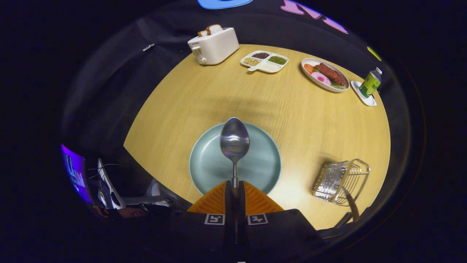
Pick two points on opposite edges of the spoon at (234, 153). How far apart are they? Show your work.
Physical size ~ 3.1 cm
Edges: (223, 153), (246, 153)
Size in the image = 246 - 223 = 23 px
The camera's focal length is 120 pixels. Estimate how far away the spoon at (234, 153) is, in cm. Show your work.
Depth = focal length * physical size / size in the image = 120 * 3.1 / 23 = 16.2 cm
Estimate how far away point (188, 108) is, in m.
0.357
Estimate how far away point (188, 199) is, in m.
0.257
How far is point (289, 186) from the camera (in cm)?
22.7
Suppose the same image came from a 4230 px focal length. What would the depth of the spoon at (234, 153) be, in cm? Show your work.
Depth = focal length * physical size / size in the image = 4230 * 3.1 / 23 = 570.1 cm
